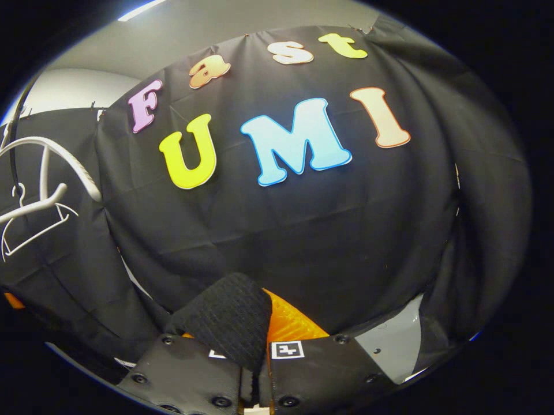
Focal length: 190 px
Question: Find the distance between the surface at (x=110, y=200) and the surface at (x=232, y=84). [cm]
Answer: 92.0 centimetres

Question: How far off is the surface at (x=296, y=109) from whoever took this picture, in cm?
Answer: 59.4 centimetres

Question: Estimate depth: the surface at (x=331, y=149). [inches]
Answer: 23.7 inches

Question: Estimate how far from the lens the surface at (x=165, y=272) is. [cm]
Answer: 72.8 centimetres

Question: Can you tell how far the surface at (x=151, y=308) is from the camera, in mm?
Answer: 780 millimetres

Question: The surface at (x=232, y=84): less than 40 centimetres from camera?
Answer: no

